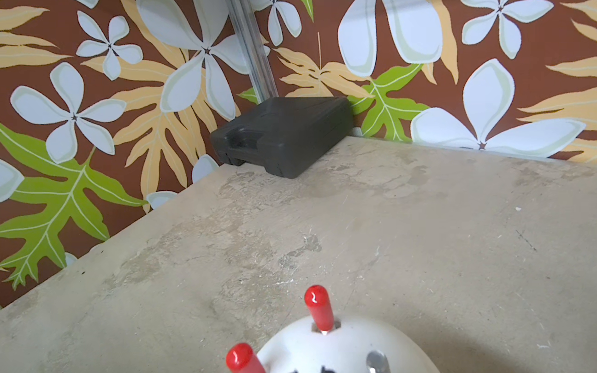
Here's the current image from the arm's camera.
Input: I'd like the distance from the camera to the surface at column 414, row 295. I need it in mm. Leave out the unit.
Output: 274
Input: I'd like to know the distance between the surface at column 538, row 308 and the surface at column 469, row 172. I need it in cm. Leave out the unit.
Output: 20.0
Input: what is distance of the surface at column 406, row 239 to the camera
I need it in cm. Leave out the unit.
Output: 33.5
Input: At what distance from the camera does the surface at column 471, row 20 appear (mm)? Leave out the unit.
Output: 404
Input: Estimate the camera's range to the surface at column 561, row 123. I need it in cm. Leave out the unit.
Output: 38.2
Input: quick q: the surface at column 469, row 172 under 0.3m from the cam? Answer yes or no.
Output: No.
